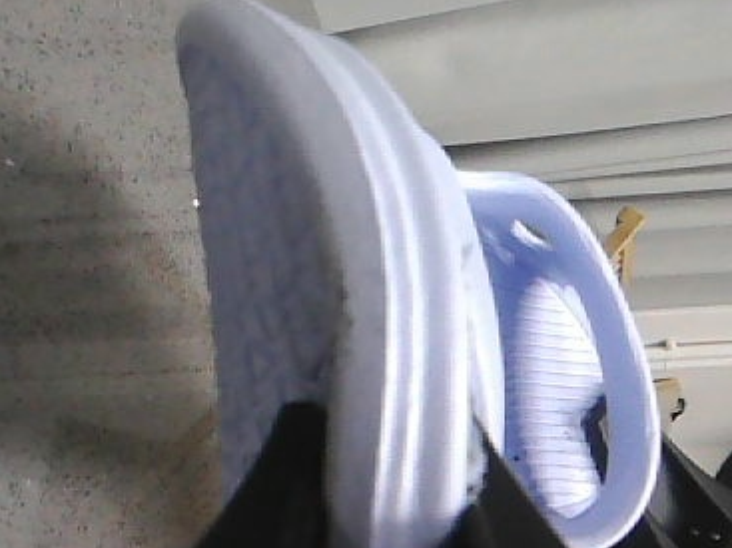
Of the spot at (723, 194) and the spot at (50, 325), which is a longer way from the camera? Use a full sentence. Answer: Of the spot at (723, 194) and the spot at (50, 325), the one with the larger depth is the spot at (723, 194).
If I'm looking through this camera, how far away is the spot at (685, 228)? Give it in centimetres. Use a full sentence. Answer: The picture puts the spot at (685, 228) at a depth of 114.8 cm.
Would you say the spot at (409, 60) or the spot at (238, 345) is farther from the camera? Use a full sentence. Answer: In terms of distance to the camera, between the spot at (409, 60) and the spot at (238, 345) the larger belongs to the spot at (409, 60).
